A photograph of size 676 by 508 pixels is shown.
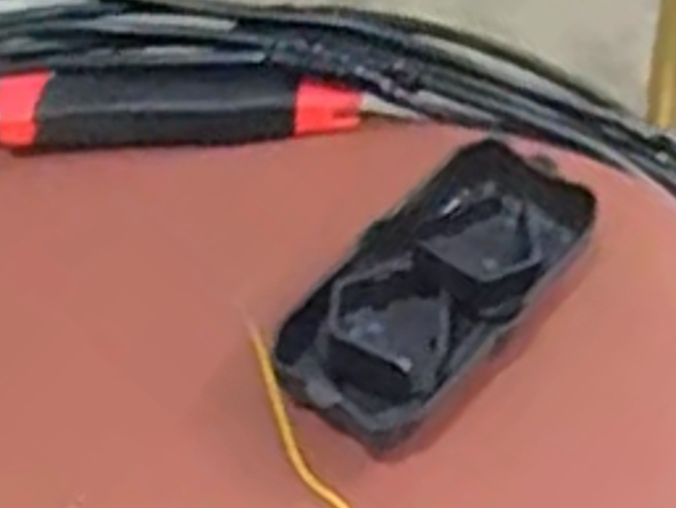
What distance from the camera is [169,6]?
0.526 meters

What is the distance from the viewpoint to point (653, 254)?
0.467m

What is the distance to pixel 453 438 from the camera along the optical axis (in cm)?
44.0

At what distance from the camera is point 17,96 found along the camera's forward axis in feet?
1.636

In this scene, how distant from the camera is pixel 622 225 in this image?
1.545 ft

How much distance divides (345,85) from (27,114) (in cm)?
10.7

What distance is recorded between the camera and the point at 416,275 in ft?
1.481

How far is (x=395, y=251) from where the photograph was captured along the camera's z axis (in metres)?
0.455

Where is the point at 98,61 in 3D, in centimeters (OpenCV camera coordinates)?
(-8.2, -6.5, 51.0)

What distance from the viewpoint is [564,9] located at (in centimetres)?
114.3

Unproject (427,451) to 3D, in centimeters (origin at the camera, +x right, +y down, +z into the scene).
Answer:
(2.6, 5.8, 43.9)

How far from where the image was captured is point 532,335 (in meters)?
0.455

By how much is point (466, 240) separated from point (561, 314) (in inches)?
1.43

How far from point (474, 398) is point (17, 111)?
0.594ft

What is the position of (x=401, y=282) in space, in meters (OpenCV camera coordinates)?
(0.019, 0.009, 0.449)
